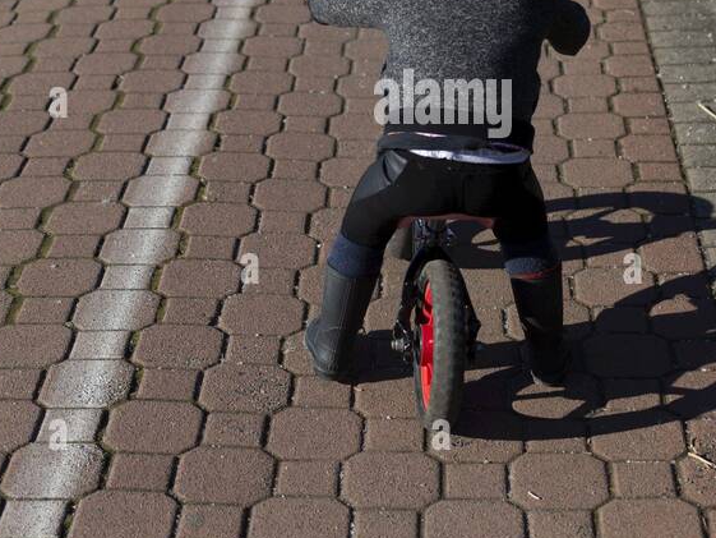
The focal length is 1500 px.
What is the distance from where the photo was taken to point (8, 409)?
4628mm

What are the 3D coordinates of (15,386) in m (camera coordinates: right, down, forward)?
(-1.05, 0.36, 4.73)

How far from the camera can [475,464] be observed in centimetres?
437

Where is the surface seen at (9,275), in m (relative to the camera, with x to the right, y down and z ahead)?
(-1.21, 0.02, 5.32)

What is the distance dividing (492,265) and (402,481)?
1269 millimetres

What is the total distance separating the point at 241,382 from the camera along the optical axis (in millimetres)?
4724

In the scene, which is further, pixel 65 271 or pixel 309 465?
pixel 65 271

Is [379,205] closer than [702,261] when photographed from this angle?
Yes

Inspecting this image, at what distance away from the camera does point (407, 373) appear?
189 inches

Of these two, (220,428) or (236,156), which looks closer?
(220,428)

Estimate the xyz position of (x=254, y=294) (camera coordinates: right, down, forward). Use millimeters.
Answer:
(-352, 85, 5176)

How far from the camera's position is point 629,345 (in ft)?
16.0

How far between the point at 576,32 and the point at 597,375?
1.12 meters

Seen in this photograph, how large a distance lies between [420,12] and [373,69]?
263cm

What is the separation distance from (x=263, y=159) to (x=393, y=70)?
1.92 m

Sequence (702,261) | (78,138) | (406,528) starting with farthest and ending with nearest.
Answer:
(78,138) → (702,261) → (406,528)

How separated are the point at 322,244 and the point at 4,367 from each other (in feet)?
4.04

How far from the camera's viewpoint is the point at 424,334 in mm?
4431

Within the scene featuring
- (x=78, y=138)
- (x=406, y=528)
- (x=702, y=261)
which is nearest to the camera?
(x=406, y=528)

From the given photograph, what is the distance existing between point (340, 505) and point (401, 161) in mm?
971

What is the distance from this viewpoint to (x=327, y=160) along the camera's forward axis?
6.04 meters

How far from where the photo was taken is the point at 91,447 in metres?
4.45

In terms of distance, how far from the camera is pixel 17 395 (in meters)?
4.68
